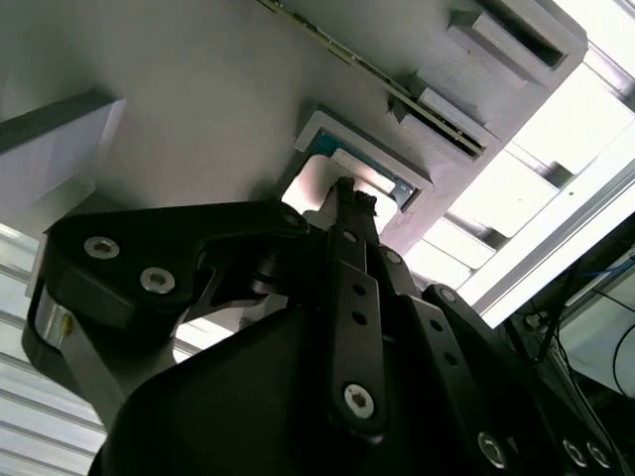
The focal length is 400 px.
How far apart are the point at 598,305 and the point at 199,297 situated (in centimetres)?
129.4

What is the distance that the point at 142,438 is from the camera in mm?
51

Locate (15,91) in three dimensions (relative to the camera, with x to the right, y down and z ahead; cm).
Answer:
(-12.4, -6.0, 16.1)

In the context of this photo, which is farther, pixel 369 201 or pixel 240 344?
pixel 369 201

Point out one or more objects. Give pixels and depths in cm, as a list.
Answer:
- cpu [315, 183]: 16.0 cm

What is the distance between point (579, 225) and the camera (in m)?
0.19

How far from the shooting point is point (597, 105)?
15.9 cm

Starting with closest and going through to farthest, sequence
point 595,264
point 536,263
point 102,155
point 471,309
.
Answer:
1. point 471,309
2. point 102,155
3. point 536,263
4. point 595,264

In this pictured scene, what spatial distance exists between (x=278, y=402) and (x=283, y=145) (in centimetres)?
12.1

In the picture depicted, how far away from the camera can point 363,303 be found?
89mm

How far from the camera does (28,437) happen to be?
0.999 feet

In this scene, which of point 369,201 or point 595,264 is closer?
point 369,201

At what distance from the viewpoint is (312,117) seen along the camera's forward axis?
0.15m

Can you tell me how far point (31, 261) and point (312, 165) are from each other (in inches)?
6.76

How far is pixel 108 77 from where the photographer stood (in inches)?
6.13

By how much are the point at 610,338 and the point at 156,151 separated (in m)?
1.40

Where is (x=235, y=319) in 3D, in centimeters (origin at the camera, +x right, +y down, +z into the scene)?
(-4.5, 4.7, 22.1)

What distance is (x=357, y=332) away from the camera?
79 mm
